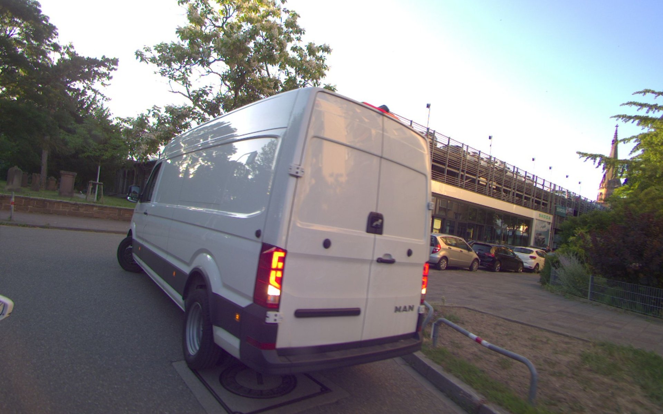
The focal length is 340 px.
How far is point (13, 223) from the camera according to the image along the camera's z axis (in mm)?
11116

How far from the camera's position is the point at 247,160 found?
3.01 metres

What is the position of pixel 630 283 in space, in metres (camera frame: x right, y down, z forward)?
(7.57, 1.63, 8.66)

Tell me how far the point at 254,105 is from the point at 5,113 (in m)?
30.2

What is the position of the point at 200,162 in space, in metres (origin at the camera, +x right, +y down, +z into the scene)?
(-1.57, -0.62, 4.03)

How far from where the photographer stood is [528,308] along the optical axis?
776cm

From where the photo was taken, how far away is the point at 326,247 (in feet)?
8.55

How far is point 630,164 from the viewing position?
2272 cm

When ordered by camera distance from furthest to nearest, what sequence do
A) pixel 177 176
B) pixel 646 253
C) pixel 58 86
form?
pixel 58 86 → pixel 646 253 → pixel 177 176

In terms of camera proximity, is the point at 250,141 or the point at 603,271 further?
the point at 603,271

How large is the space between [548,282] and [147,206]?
1309cm

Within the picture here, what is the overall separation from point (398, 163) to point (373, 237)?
0.73m

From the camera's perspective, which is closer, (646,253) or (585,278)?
(646,253)

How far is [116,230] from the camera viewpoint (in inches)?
506

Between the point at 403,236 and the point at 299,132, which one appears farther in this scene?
the point at 403,236

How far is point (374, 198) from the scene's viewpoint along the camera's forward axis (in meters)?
2.93

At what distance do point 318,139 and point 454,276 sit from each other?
11272 mm

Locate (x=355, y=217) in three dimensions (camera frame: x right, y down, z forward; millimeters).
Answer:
(186, 9, 2814)

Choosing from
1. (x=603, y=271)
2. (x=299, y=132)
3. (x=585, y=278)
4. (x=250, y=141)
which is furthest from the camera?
(x=585, y=278)

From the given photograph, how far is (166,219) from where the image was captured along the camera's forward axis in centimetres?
460

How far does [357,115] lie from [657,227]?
1014 cm

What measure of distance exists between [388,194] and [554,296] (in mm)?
9524

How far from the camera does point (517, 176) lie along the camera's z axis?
1508 inches
